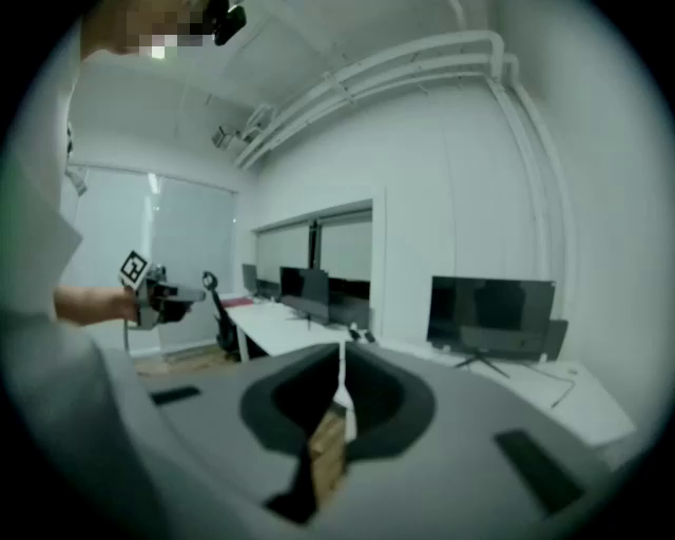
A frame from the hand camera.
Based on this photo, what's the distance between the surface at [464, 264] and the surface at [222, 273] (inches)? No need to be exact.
117 in.
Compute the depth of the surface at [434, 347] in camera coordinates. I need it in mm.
810 mm.
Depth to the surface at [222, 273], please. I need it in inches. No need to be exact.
86 in.
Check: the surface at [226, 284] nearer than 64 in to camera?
No.
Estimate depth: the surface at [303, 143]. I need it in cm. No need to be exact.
173 cm.
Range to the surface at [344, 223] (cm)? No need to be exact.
154 cm.
